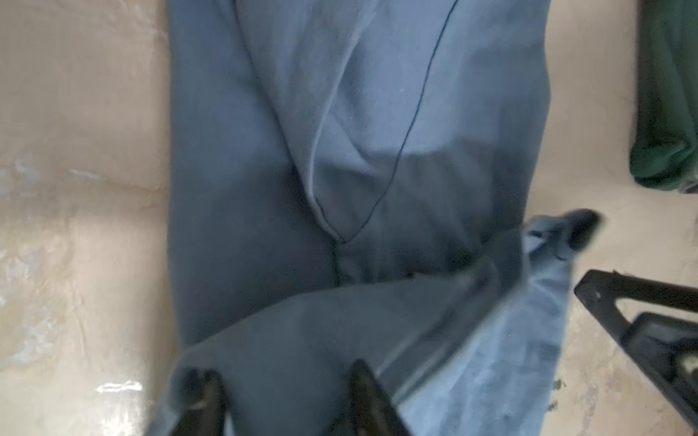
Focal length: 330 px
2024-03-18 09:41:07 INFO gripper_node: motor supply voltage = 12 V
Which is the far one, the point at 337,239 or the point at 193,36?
point at 337,239
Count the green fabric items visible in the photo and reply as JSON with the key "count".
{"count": 1}
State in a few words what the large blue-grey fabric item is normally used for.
Wearing as clothing
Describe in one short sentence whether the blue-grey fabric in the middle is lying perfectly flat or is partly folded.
The blue-grey fabric is partly folded over itself.
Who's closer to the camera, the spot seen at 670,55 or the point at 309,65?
point at 309,65
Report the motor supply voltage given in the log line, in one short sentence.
The motor supply voltage is 12 V.
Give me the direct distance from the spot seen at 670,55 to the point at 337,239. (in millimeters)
309
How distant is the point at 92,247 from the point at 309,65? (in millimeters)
108
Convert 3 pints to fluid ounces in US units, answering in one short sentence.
Three US pints are 48 US fluid ounces.
